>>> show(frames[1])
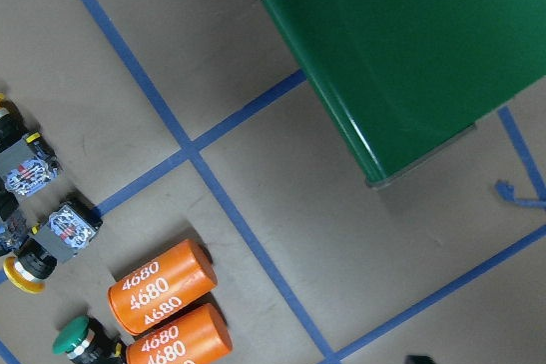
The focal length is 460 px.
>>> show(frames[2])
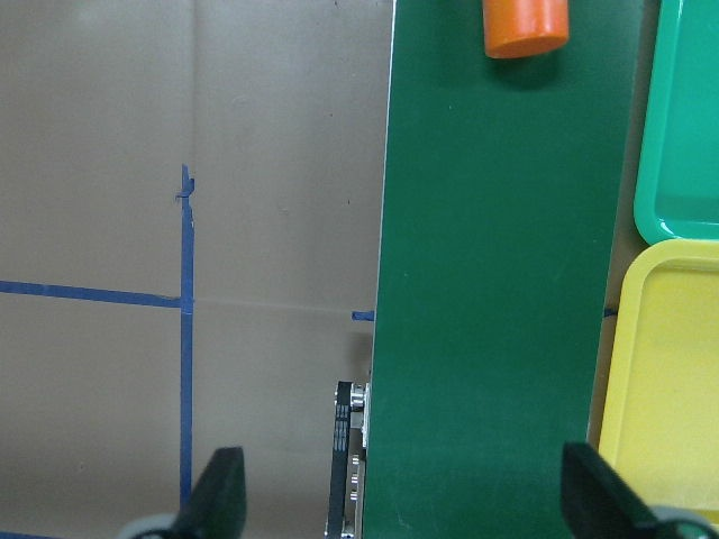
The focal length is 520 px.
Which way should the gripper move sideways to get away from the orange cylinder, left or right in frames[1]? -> right
